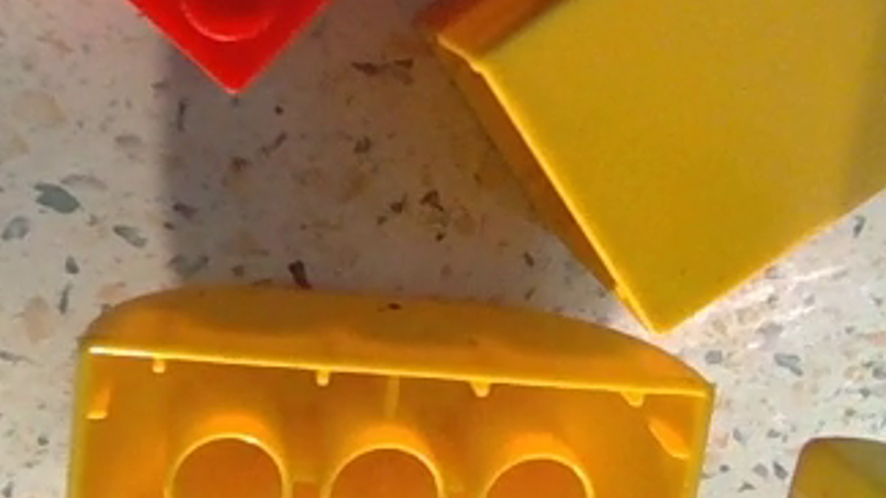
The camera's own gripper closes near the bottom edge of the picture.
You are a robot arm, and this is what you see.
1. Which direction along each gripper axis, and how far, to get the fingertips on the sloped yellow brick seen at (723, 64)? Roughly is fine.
3 centimeters to the right, then 3 centimeters up, then 2 centimeters forward
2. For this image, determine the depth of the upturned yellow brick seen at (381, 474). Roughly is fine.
about 11 centimeters
